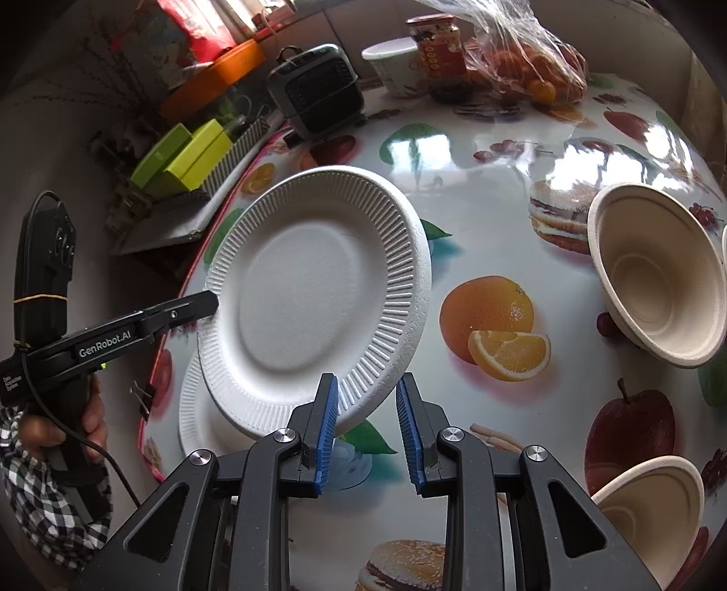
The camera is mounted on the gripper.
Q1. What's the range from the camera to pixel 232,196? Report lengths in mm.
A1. 392 mm

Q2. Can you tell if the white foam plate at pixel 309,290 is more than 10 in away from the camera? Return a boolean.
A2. false

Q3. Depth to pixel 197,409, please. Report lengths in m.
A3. 0.218 m

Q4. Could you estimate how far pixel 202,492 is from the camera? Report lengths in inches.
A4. 2.0 in

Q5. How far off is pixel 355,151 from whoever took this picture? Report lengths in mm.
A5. 311 mm

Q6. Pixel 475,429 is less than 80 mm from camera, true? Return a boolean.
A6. false

